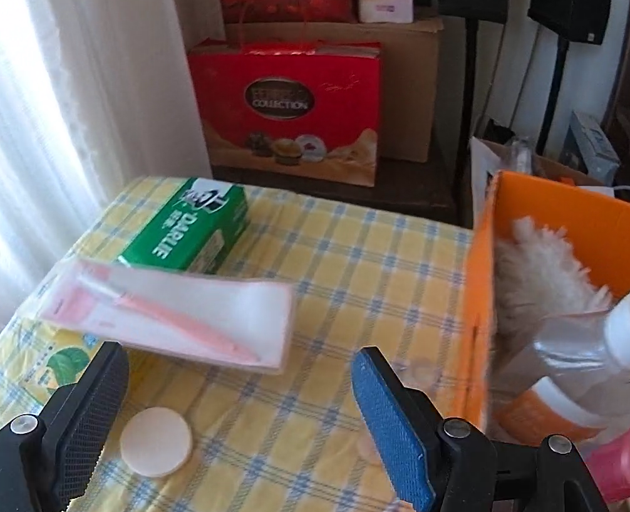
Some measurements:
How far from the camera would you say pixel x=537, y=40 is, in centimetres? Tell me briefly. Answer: The depth of pixel x=537, y=40 is 72.4 centimetres.
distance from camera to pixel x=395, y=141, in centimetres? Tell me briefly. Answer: From the lens, pixel x=395, y=141 is about 70.6 centimetres away.
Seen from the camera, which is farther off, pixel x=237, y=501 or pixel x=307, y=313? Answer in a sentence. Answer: Ranking pixel x=237, y=501 and pixel x=307, y=313 by depth, the farther comes out as pixel x=307, y=313.
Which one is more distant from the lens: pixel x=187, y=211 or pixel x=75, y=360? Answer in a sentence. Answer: Ranking pixel x=187, y=211 and pixel x=75, y=360 by depth, the farther comes out as pixel x=187, y=211.
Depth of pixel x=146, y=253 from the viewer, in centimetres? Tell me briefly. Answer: The picture puts pixel x=146, y=253 at a depth of 27.2 centimetres.
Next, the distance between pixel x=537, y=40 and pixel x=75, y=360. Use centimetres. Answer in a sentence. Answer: A straight line from pixel x=537, y=40 to pixel x=75, y=360 would be 106.3 centimetres long.
